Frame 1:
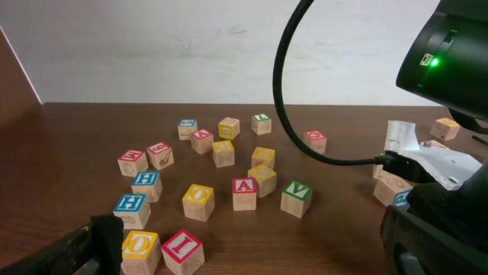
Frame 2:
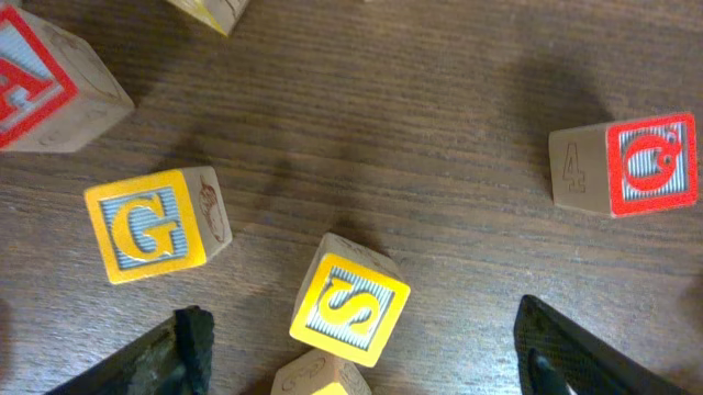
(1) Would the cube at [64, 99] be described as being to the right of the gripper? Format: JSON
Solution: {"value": false}
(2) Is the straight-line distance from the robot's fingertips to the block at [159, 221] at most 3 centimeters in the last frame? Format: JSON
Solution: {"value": false}
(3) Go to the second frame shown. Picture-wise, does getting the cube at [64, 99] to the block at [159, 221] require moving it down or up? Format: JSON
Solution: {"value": "down"}
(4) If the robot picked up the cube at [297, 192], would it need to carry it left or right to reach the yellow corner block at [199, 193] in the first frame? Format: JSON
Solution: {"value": "left"}
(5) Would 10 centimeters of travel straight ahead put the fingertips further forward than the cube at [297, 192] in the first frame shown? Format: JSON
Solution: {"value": false}
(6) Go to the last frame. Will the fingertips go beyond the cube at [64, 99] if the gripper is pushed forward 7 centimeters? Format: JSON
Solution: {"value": true}
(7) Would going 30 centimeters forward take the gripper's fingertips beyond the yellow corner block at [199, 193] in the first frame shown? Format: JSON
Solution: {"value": true}
